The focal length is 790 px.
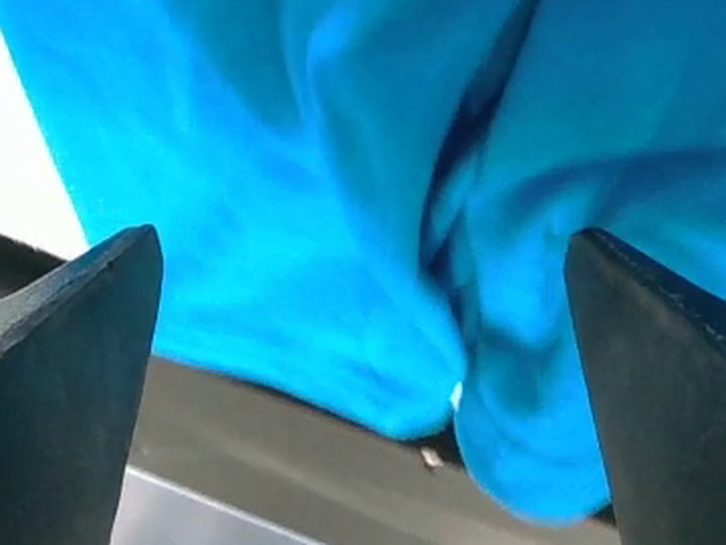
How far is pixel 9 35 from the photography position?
15.7 centimetres

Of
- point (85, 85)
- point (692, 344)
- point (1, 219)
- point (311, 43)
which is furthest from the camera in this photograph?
point (1, 219)

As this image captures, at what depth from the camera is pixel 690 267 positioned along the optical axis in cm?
13.9

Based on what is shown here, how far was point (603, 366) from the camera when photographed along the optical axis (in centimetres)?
12.2

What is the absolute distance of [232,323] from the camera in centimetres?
20.2

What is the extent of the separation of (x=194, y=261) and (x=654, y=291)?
0.364 feet

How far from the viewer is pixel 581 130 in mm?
123

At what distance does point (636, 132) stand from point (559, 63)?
1.7cm

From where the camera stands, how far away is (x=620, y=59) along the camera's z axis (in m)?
0.114

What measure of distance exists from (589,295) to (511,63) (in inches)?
1.52

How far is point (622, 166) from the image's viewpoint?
0.127 metres

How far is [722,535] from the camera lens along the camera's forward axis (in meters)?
0.088

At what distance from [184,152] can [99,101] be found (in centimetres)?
2.0

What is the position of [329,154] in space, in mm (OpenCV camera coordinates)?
(-6, -19, 134)

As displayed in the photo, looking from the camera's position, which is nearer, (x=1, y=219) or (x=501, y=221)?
(x=501, y=221)

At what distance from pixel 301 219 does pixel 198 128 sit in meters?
0.027

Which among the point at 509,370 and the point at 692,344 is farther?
the point at 509,370

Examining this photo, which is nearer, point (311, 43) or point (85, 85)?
point (311, 43)

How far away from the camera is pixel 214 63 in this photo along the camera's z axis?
0.137 m

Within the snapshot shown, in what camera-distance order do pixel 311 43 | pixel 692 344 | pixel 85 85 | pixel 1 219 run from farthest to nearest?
pixel 1 219, pixel 85 85, pixel 311 43, pixel 692 344

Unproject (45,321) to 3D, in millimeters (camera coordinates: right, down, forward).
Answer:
(-37, 6, 92)

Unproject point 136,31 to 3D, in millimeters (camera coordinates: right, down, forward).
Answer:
(-41, -43, 140)

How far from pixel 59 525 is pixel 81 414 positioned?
0.014m
